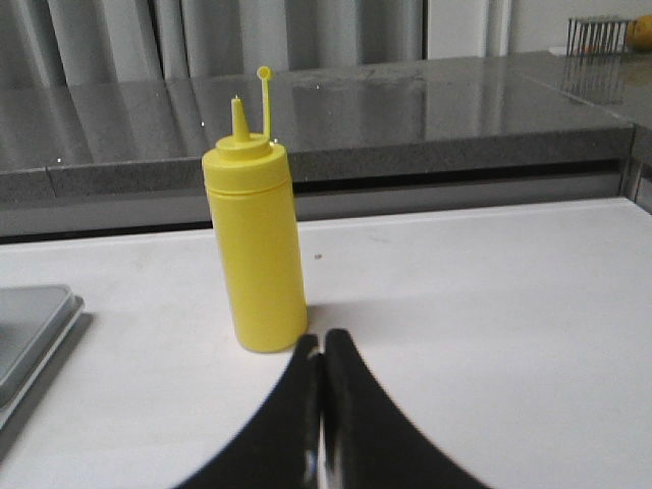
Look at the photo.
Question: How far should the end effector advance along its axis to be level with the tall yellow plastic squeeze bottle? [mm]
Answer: 222 mm

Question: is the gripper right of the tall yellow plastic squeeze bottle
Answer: yes

